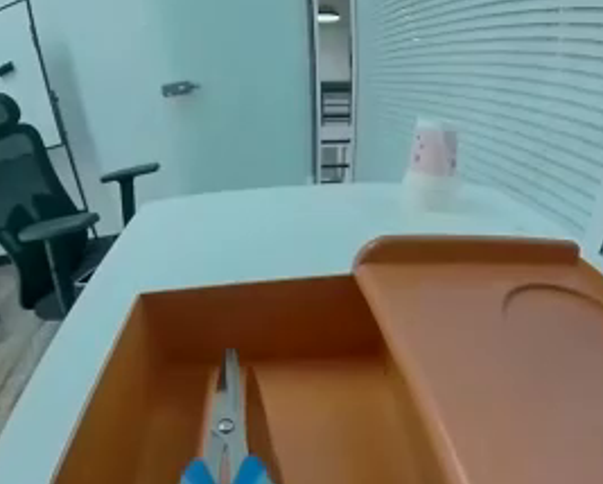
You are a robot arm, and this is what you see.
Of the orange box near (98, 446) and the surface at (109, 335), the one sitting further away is the surface at (109, 335).
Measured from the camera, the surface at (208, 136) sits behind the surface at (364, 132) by 89.3cm.
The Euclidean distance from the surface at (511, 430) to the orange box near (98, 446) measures 14.9cm.
